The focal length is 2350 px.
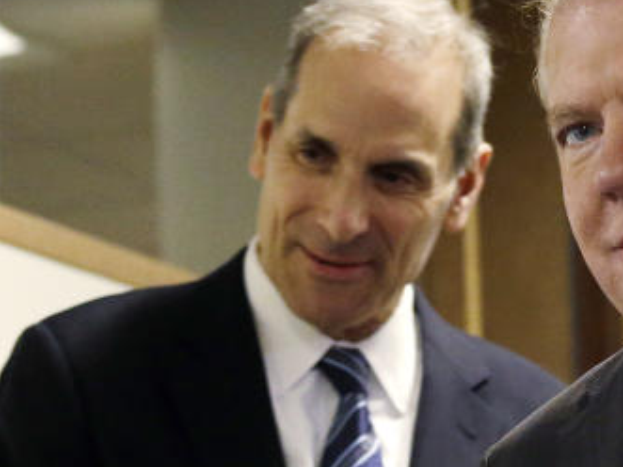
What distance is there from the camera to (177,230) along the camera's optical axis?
4.18 metres

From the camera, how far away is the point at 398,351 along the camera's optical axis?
290cm

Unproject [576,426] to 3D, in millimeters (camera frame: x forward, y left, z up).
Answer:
(2201, -250, -182)

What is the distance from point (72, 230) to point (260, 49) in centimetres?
79

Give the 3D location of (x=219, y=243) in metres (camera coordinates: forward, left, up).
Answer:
(4.32, 0.17, -0.02)

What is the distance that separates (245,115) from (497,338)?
5.29ft

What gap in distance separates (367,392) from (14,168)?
973 mm

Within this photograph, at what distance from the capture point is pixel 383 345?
113 inches

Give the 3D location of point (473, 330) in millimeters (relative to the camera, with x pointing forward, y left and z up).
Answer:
(5031, -347, -208)

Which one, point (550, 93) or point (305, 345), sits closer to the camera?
point (550, 93)

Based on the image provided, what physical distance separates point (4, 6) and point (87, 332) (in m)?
1.01

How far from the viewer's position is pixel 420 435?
2820mm

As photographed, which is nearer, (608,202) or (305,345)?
(608,202)

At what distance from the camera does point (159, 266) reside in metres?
4.07

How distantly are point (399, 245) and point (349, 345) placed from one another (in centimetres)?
14

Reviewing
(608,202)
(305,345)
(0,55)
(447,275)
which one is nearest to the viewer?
(608,202)

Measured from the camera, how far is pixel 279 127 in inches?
114

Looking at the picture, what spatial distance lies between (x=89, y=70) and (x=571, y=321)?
222 centimetres

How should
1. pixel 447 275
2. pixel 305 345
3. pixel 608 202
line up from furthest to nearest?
1. pixel 447 275
2. pixel 305 345
3. pixel 608 202

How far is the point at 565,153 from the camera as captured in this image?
2.12m

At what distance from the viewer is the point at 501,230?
577cm

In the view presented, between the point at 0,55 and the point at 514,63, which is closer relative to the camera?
the point at 0,55

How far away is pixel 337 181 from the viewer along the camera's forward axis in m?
2.81
